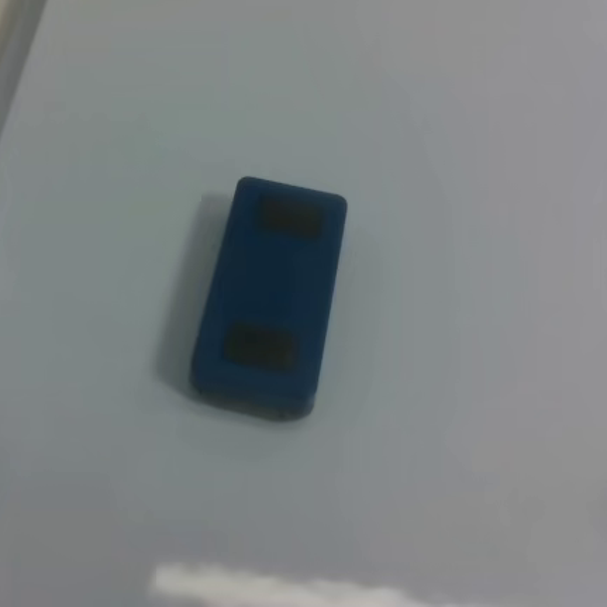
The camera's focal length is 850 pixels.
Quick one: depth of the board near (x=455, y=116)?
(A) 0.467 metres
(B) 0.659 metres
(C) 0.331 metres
(A)
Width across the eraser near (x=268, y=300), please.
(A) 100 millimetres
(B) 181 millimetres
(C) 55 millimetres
(C)
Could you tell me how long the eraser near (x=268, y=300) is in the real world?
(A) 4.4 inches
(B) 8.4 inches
(A)
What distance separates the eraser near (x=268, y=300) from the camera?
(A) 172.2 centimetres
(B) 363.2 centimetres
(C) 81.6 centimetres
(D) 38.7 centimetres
(D)
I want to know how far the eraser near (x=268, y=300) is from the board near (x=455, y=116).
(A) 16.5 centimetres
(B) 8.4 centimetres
(A)
